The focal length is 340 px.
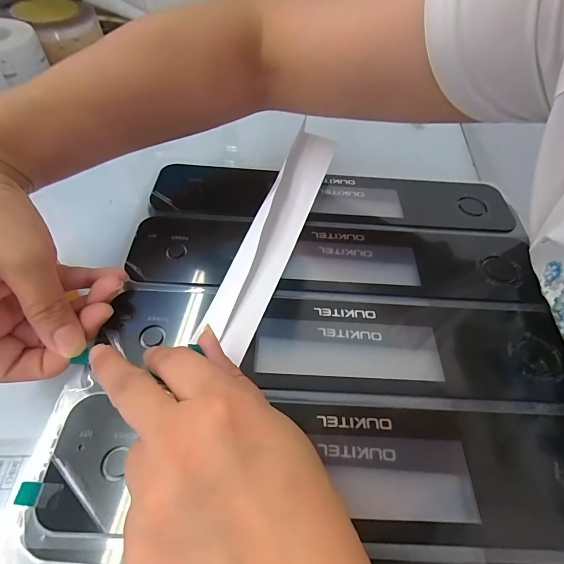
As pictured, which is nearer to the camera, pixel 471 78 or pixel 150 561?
pixel 150 561

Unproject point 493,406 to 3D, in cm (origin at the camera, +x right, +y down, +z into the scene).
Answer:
(12.6, 7.4, 20.4)

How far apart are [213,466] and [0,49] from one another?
0.499m

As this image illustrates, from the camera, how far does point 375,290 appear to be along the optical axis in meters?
0.249

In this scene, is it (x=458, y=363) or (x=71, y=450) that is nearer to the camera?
(x=71, y=450)

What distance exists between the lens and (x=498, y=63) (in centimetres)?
19.2

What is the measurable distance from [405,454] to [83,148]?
0.274 m

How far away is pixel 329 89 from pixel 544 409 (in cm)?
25.2

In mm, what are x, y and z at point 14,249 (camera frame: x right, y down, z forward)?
(-132, -16, 170)

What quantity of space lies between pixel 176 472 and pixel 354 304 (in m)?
0.155

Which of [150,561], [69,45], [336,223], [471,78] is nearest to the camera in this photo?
[150,561]

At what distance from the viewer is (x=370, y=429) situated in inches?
7.62

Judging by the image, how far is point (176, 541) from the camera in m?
0.119

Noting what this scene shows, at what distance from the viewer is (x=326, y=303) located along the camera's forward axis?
0.240m

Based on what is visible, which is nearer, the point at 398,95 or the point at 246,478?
the point at 246,478

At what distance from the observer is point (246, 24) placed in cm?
24.8

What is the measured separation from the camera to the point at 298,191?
0.293 meters

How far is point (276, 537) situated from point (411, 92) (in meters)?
0.260

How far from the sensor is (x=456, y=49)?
196 mm

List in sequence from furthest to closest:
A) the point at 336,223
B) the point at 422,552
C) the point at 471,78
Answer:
the point at 336,223
the point at 471,78
the point at 422,552

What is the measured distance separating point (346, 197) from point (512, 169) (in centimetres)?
37.0

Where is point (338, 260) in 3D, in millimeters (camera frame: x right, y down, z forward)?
(44, -17, 266)

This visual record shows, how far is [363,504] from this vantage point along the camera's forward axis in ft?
0.566
